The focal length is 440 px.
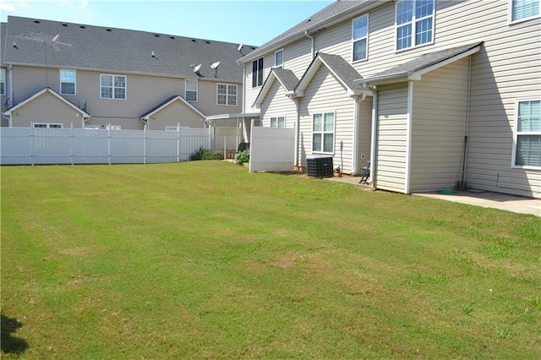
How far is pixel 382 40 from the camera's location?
609 inches

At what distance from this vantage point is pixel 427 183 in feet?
38.9

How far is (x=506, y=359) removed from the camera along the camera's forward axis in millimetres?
3348

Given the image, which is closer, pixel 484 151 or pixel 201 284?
pixel 201 284

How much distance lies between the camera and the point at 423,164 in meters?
11.8

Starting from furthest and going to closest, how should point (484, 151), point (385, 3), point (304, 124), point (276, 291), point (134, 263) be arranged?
point (304, 124)
point (385, 3)
point (484, 151)
point (134, 263)
point (276, 291)

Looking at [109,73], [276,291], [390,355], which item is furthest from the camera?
[109,73]

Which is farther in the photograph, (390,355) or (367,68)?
(367,68)

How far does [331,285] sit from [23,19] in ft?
111

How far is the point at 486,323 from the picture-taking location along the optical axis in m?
3.94

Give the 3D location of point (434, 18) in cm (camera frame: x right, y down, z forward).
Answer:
(500, -492, 1330)

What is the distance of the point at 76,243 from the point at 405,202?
719 centimetres

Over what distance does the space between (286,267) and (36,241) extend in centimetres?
373

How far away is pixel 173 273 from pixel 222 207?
15.0ft

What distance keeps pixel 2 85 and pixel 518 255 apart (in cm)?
3065

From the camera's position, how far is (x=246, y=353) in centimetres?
336

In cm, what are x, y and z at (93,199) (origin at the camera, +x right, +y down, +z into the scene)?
(-417, 47, 1031)

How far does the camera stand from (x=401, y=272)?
5211 mm

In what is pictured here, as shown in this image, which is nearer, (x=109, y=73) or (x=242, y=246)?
(x=242, y=246)

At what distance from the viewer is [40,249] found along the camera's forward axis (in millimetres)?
5902

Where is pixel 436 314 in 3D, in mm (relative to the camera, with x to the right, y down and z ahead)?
(1549, 1257, 4082)

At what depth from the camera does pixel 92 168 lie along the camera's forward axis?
1973cm

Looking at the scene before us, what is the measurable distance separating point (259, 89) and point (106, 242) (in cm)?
2002
